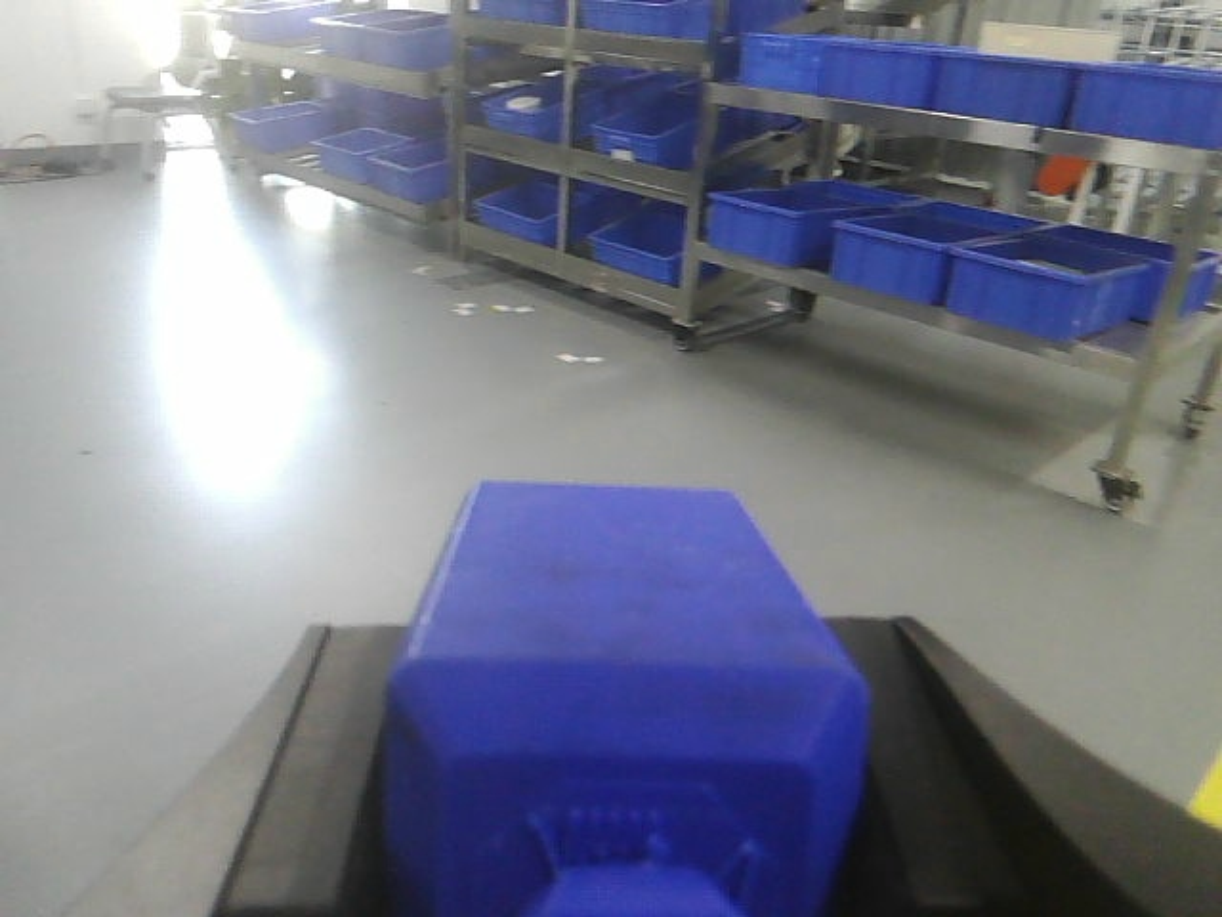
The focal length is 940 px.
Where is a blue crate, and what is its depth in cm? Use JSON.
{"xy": [1037, 285], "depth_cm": 222.4}
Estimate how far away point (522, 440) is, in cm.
248.0
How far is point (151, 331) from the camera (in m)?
3.060
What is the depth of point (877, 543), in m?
2.100
